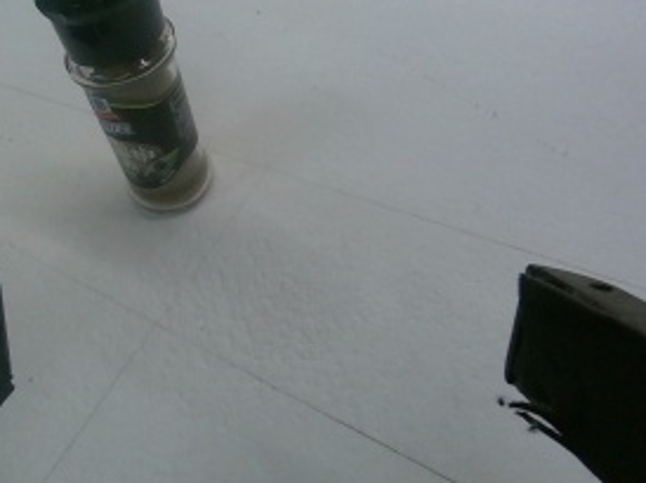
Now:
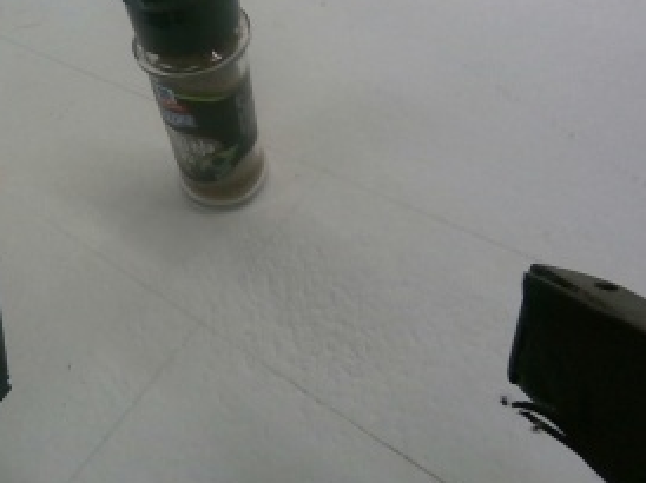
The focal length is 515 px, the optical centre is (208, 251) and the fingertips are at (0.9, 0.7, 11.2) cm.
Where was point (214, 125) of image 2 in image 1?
[151, 130]
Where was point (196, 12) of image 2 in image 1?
[119, 23]
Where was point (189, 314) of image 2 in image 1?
[145, 317]
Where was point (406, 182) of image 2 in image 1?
[345, 172]
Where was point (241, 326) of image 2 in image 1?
[196, 323]
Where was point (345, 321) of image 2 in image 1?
[295, 309]
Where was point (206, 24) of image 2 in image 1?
[130, 33]
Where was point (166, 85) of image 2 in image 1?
[100, 96]
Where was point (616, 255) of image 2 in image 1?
[543, 222]
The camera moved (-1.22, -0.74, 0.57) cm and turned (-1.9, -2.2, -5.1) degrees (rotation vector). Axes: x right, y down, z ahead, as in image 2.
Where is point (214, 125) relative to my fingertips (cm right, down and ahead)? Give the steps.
In image 1: (151, 130)
Lens distortion: small
Without the rotation = (151, 130) rotated by (1.9, 2.2, 5.1) degrees = (182, 109)
Disparity in x = 182 - 214 = -32 px
Pixels from centre = 182 - 208 = -26 px
Depth = (focal length × move right - pixels from centre × move ahead) / disparity = (515 × (-1.22) - (-26) × 0.57) / (-32) = (-628.3 - (-14.82)) / (-32) = -613.48 / (-32) = 19.2 cm
Right of the camera = (x - centre x) × depth / focal length = (214 - 208) × 19.2 / 515 = 0.2 cm
Down from the camera = (y - centre y) × depth / focal length = (125 - 251) × 19.2 / 515 = -4.7 cm
From the fingertips = (right, down, depth) - fingertips = (0.2, -4.7, 19.2) - (0.9, 0.7, 11.2) = (-0.7, -5.4, 8.0) cm
Between the fingers? no
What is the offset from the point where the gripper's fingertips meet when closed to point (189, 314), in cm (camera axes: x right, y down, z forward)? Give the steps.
In image 1: (145, 317)
Lens distortion: small
Without the rotation = (145, 317) rotated by (1.9, 2.2, 5.1) degrees = (160, 295)
Disparity in x = 160 - 189 = -29 px
Pixels from centre = 160 - 208 = -48 px
Depth = (focal length × move right - pixels from centre × move ahead) / disparity = (515 × (-1.22) - (-48) × 0.57) / (-29) = (-628.3 - (-27.36)) / (-29) = -600.94 / (-29) = 20.7 cm
Right of the camera = (x - centre x) × depth / focal length = (189 - 208) × 20.7 / 515 = -0.8 cm
Down from the camera = (y - centre y) × depth / focal length = (314 - 251) × 20.7 / 515 = 2.5 cm
From the fingertips = (right, down, depth) - fingertips = (-0.8, 2.5, 20.7) - (0.9, 0.7, 11.2) = (-1.7, 1.8, 9.5) cm
Between the fingers? no
